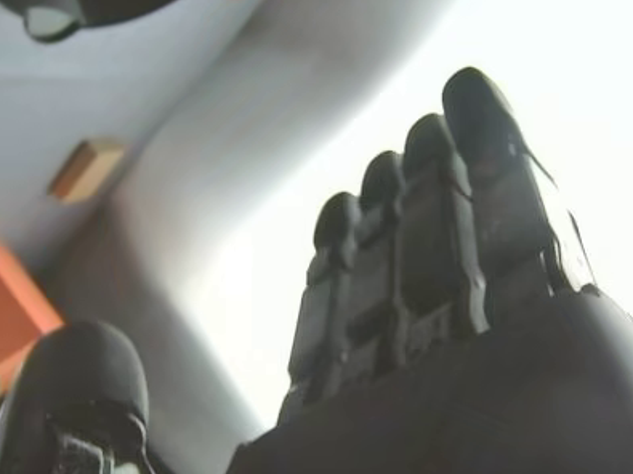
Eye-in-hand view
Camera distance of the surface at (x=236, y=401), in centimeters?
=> 58.9 cm
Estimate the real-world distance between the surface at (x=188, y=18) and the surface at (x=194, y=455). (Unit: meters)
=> 0.498 m
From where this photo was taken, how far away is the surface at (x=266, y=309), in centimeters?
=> 53.3 cm
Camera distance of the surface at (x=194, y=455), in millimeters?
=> 640 mm
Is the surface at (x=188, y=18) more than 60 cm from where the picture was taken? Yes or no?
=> No
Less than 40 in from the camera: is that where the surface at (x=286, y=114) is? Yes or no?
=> Yes
